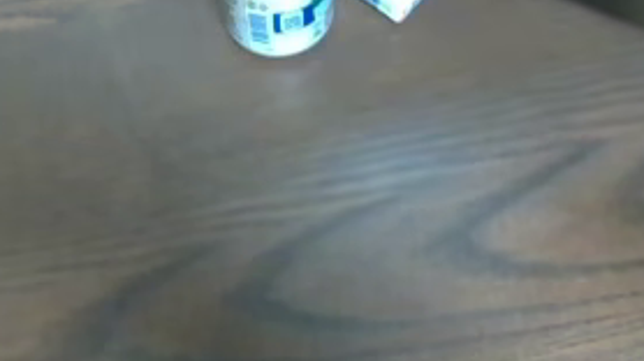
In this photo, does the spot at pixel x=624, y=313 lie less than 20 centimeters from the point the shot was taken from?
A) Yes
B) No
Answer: B) No
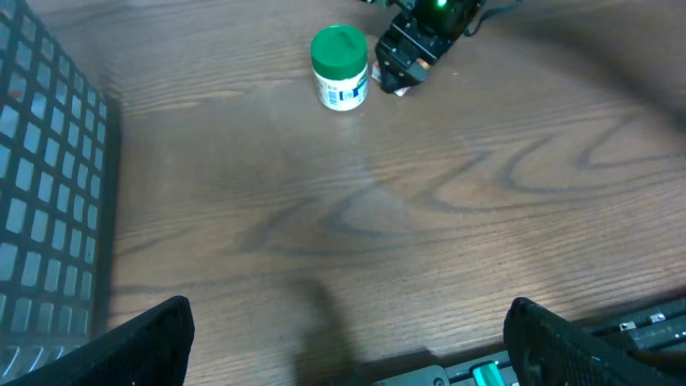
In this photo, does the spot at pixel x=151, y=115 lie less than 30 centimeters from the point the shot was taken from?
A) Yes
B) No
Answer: B) No
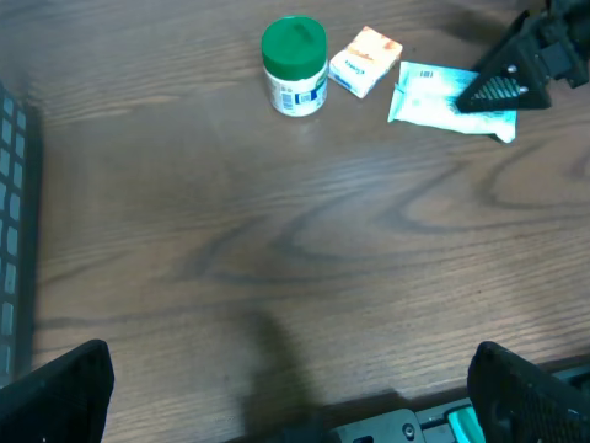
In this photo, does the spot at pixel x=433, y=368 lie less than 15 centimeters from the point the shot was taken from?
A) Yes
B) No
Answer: B) No
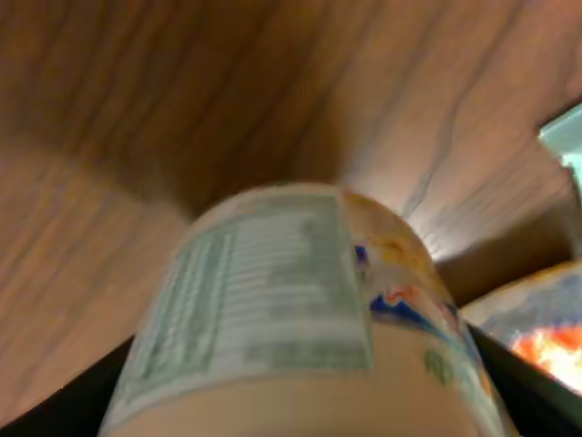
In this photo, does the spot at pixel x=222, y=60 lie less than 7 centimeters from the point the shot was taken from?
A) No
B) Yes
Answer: A) No
